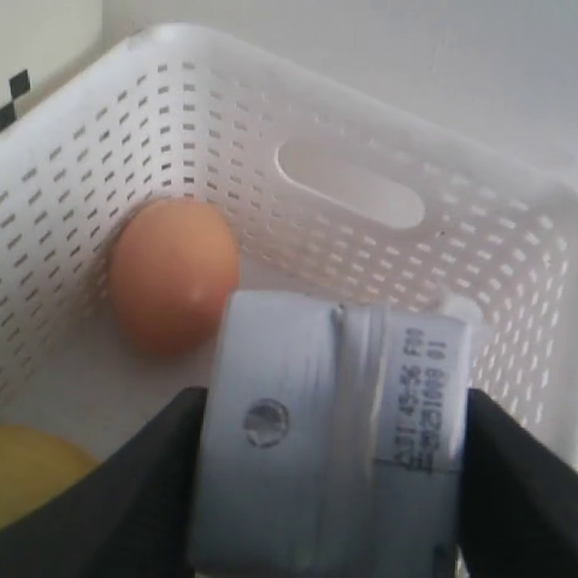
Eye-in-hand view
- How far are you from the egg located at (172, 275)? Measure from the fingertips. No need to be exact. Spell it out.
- ninety-three millimetres
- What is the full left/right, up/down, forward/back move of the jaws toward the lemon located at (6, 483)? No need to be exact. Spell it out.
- seventy-one millimetres to the left, sixteen millimetres down, four millimetres forward
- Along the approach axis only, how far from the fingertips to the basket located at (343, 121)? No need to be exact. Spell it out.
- eighty-five millimetres
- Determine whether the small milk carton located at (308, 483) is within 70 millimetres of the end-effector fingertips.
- yes
